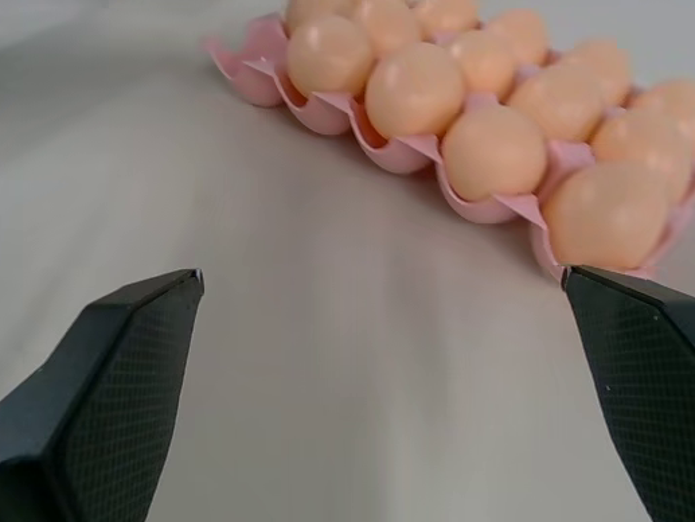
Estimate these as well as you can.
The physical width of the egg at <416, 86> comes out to 4.1 cm.
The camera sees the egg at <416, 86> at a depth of 21.5 cm.
